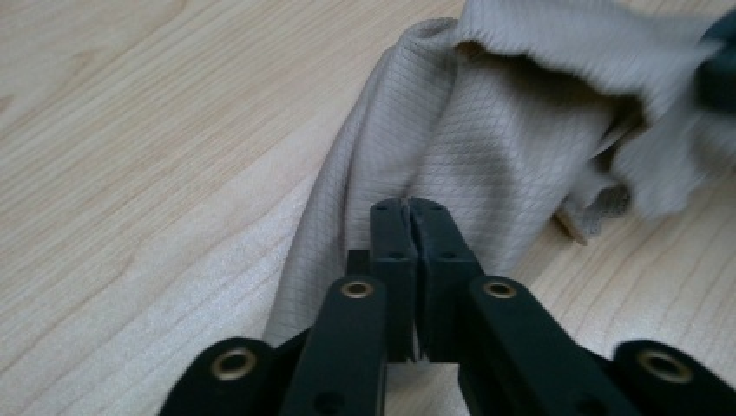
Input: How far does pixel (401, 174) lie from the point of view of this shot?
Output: 0.115 m.
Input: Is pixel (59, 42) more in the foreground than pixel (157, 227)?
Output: Nope.
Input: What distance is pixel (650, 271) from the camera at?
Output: 0.122 m.
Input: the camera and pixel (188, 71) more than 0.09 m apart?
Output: Yep.
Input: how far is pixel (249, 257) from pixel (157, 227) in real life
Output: 0.034 m.
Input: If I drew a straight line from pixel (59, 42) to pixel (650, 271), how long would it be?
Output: 0.249 m.
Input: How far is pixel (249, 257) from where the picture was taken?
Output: 0.123 m.
